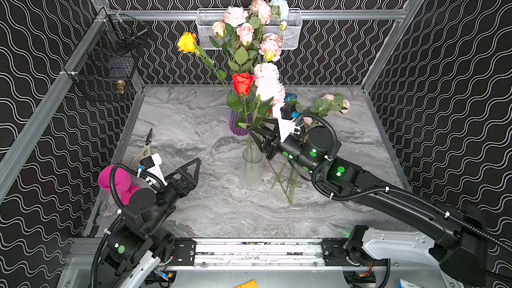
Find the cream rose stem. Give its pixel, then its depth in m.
(219, 28), 0.810 m
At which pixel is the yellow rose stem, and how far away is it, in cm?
(186, 41), 77.7 cm
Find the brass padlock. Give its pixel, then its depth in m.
(120, 83), 0.830 m
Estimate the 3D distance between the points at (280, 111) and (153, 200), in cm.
34.4
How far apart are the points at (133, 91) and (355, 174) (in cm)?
109.3
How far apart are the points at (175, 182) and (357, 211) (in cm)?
65.0
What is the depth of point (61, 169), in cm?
72.1
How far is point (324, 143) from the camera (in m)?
0.494
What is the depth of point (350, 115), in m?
1.102
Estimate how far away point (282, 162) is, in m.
0.960
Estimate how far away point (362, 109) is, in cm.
113.8
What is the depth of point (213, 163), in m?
0.957
